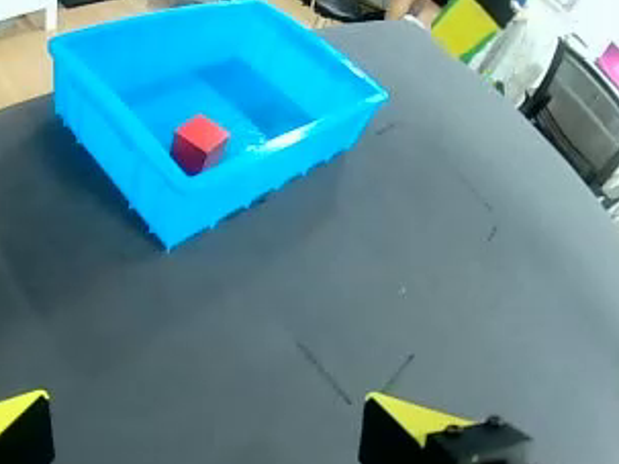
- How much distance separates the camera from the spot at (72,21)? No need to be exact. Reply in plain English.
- The estimated depth of the spot at (72,21) from the camera is 148 centimetres.
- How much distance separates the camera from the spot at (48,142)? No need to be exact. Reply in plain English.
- The estimated depth of the spot at (48,142) from the camera is 27 centimetres.
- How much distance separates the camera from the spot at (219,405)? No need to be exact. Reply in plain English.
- The estimated depth of the spot at (219,405) from the camera is 22 centimetres.
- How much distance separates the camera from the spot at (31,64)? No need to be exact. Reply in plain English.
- The estimated depth of the spot at (31,64) from the camera is 125 centimetres.
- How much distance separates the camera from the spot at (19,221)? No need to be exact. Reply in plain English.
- The estimated depth of the spot at (19,221) from the camera is 23 centimetres.
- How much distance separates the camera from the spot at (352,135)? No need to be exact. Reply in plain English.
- The estimated depth of the spot at (352,135) from the camera is 38 centimetres.
